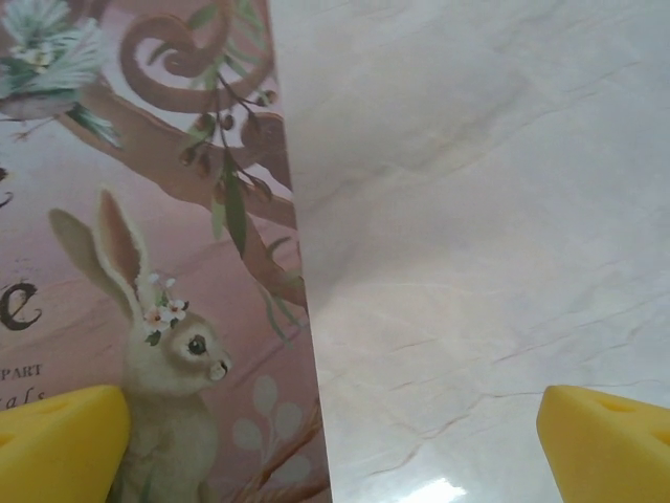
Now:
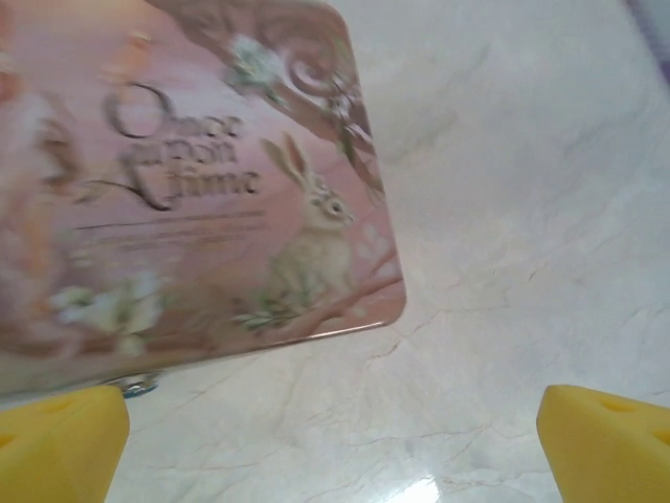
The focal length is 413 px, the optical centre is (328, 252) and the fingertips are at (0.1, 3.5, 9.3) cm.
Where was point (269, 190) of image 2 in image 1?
[56, 319]
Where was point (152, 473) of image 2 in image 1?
out of view
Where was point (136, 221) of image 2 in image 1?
out of view
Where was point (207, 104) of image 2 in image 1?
out of view
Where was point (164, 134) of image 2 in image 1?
out of view
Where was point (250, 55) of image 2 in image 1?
[44, 31]
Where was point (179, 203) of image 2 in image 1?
out of view
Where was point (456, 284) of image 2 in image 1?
[512, 354]
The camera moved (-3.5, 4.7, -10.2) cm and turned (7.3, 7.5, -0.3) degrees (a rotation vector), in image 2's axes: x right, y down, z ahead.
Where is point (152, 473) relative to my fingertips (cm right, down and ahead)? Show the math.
In image 1: out of view, so can't triangulate
Depth by eye ≈ 21.5 cm
Right of the camera ≈ -9.3 cm
Down from the camera ≈ 11.6 cm
Offset = (right, down, depth) - fingertips = (-9.3, 11.6, 21.5) - (0.1, 3.5, 9.3) = (-9.4, 8.1, 12.2) cm
Between the fingers? no
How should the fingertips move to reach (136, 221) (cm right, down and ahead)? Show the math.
In image 1: out of view, so can't triangulate
Depth by eye ≈ 16.5 cm
Right of the camera = (x - centre x) * depth / focal length = (136 - 328) * 16.5 / 413 = -7.7 cm
Down from the camera = (y - centre y) * depth / focal length = (221 - 252) * 16.5 / 413 = -1.2 cm
Offset = (right, down, depth) - fingertips = (-7.7, -1.2, 16.5) - (0.1, 3.5, 9.3) = (-7.8, -4.7, 7.2) cm
Between the fingers? no
